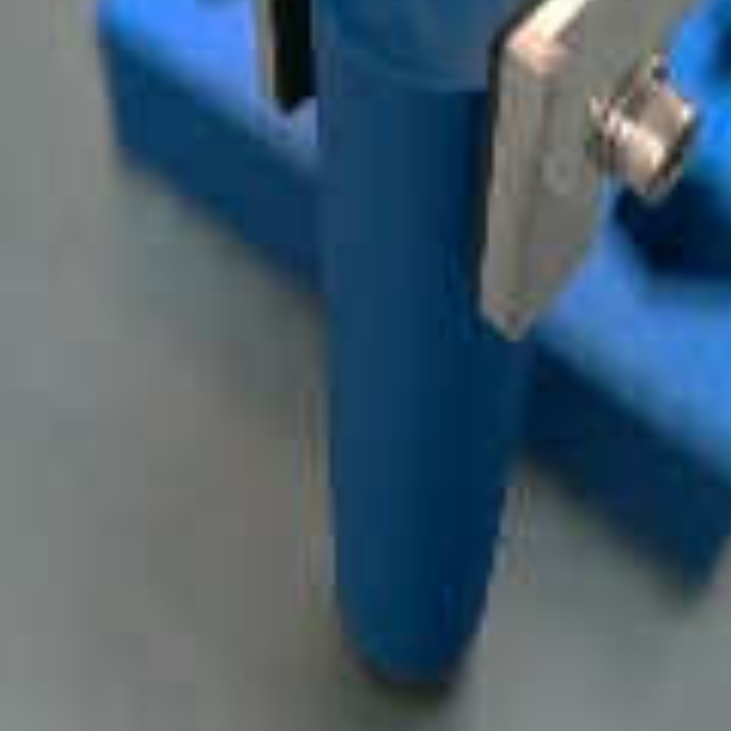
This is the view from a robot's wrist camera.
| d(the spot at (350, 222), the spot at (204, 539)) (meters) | 0.150 |
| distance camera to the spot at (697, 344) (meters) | 0.253 |
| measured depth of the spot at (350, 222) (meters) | 0.144 |
